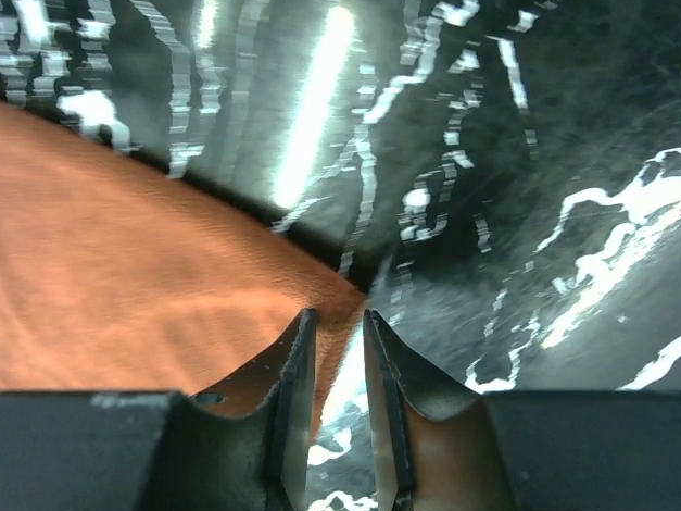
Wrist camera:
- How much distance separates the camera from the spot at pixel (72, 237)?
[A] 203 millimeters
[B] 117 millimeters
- A
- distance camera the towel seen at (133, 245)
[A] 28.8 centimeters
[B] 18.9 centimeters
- B
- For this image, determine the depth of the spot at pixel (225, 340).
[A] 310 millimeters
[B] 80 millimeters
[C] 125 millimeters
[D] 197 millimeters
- D
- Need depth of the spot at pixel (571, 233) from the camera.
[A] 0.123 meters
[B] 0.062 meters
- A
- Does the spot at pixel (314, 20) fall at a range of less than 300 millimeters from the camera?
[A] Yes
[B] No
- A
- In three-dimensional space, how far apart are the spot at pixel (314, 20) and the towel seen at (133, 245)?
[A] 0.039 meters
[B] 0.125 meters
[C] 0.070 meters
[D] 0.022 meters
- B
